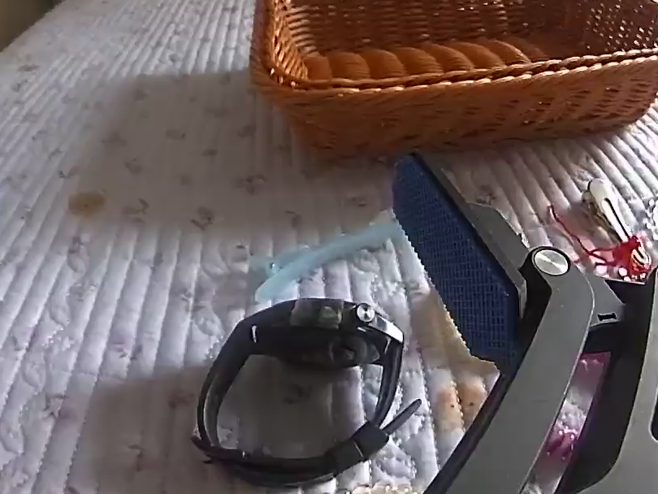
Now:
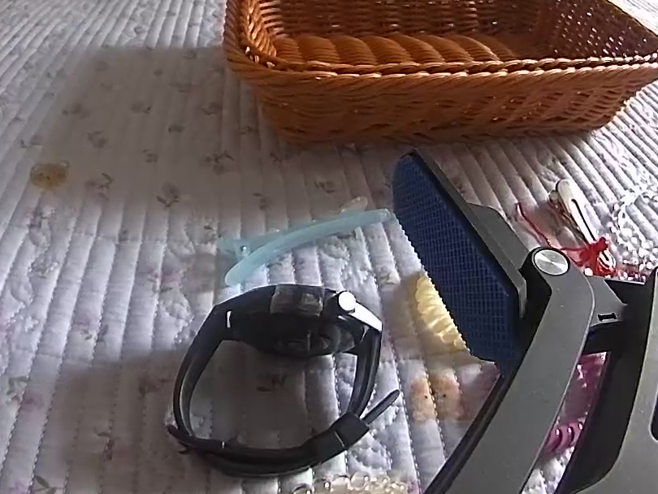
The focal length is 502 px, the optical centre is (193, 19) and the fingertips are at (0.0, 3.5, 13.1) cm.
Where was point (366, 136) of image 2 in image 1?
[396, 148]
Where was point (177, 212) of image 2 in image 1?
[211, 233]
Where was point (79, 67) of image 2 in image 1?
[116, 98]
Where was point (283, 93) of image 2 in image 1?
[308, 111]
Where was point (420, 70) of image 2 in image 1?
[443, 79]
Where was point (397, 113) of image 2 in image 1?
[424, 123]
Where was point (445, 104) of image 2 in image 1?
[471, 111]
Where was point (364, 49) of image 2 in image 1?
[393, 62]
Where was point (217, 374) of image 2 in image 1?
[245, 388]
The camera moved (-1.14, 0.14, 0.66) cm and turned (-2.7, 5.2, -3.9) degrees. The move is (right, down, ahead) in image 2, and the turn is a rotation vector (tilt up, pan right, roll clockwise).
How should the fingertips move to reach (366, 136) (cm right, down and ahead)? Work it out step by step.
Same point in image 1: (396, 148)
Lens distortion: too large to triangulate
Estimated depth: about 25.3 cm
Right of the camera: about 9.3 cm
Down from the camera: about 6.3 cm
From the fingertips = (right, down, depth) - fingertips = (9.3, 6.3, 25.3) - (0.0, 3.5, 13.1) = (9.3, 2.8, 12.2) cm
If I closed now, would that point be between the fingertips? no
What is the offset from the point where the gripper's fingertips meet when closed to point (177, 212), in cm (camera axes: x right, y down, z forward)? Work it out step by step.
Same point in image 1: (211, 233)
Lens distortion: noticeable, but triangulation still works here
With the camera's turn undone = (211, 233) rotated by (2.7, -5.2, 3.9) degrees = (152, 205)
Shift in x = 152 - 177 = -25 px
Pixels from centre = 152 - 193 = -41 px
Depth = (focal length * move right - pixels from centre * move ahead) / shift = (502 * (-1.14) - (-41) * 0.66) / (-25) = (-572.28 - (-27.06)) / (-25) = -545.22 / (-25) = 21.8 cm
Right of the camera: about -0.7 cm
Down from the camera: about 8.8 cm
From the fingertips = (right, down, depth) - fingertips = (-0.7, 8.8, 21.8) - (0.0, 3.5, 13.1) = (-0.7, 5.3, 8.7) cm
If I closed now, would that point be between the fingertips? no
